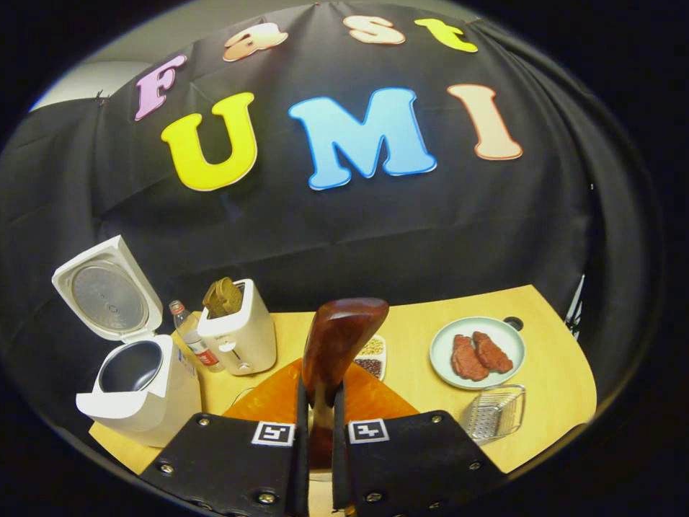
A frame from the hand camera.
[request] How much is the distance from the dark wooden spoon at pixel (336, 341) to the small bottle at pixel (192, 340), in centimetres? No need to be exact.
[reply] 47 centimetres
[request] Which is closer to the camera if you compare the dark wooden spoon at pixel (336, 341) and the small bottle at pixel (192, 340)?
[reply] the dark wooden spoon
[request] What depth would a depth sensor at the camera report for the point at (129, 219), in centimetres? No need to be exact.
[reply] 55 centimetres
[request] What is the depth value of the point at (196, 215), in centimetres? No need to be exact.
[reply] 60 centimetres
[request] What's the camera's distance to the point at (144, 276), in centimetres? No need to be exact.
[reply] 32 centimetres
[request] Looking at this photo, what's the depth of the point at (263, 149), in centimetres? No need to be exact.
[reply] 54 centimetres
